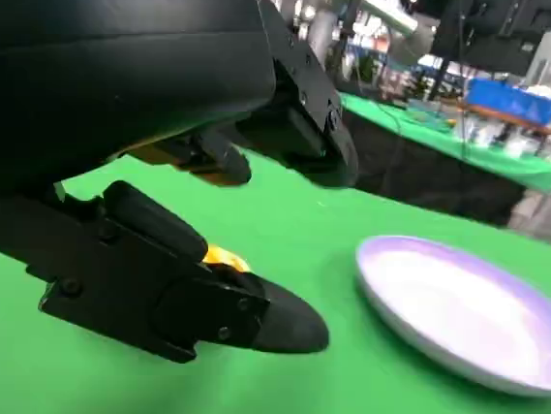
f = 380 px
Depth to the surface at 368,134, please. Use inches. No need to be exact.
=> 41 inches.
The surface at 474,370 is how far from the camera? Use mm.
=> 234 millimeters.
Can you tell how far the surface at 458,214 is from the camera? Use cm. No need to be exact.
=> 109 centimeters.
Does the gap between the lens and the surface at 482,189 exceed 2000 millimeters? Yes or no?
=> No.
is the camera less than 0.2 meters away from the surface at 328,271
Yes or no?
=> No.
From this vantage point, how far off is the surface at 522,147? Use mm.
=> 1059 millimeters.
